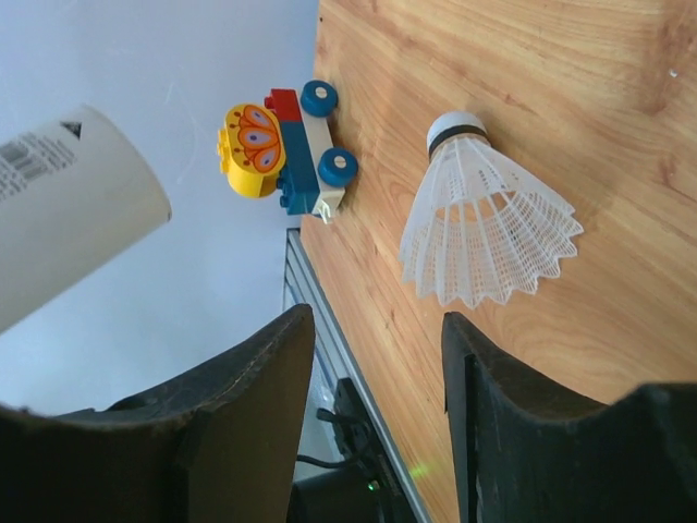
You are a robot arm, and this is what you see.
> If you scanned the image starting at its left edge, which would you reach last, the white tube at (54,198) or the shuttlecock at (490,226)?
The shuttlecock.
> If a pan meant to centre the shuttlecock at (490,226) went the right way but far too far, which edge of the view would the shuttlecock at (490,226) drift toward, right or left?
Left.
